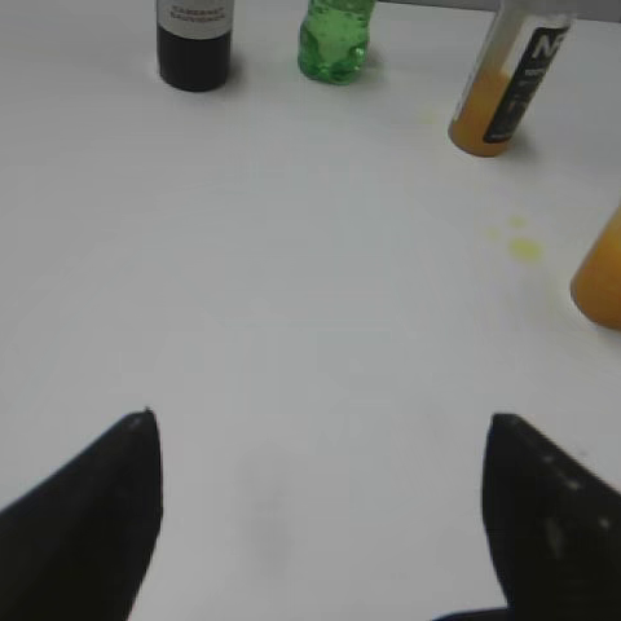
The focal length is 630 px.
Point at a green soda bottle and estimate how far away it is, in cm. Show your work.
Pixel: (335, 26)
Endpoints: (301, 33), (366, 44)
Apparent span = sqrt((366 - 301)**2 + (44 - 33)**2) = 66 px
Physical span ~ 5.3 cm
Distance from the camera = focal length * physical span / apparent span = 630 * 5.3 / 66 = 50.6 cm
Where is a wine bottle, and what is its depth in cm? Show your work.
Pixel: (194, 26)
Endpoints: (158, 45), (229, 45)
Apparent span = 229 - 158 = 71 px
Physical span ~ 5.4 cm
Distance from the camera = focal length * physical span / apparent span = 630 * 5.4 / 71 = 47.9 cm
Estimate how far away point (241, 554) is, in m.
0.302
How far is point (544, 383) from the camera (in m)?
0.375
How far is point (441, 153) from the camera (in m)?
0.493
